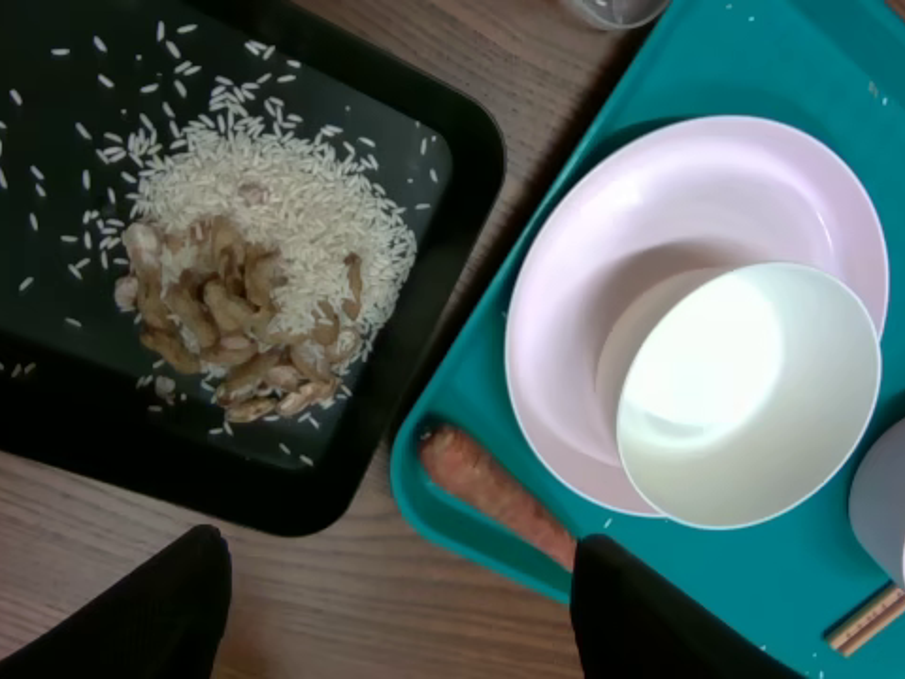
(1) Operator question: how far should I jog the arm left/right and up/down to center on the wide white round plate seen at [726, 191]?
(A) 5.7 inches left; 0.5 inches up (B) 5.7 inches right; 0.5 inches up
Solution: B
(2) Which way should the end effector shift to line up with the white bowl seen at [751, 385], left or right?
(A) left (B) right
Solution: B
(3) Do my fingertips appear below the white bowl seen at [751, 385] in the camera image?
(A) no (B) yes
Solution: B
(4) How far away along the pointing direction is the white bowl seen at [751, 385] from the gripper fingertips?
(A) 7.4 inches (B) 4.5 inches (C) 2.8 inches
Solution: A
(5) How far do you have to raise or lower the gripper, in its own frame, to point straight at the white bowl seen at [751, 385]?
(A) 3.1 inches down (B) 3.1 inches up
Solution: A
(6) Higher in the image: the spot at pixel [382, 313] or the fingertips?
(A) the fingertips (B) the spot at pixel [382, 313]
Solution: B
